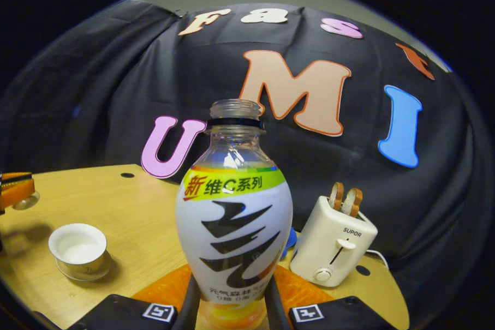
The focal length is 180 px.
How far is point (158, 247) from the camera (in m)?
0.315
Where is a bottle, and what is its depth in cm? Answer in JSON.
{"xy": [234, 196], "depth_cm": 7.0}
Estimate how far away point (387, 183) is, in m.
0.466
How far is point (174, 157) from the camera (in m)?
0.724
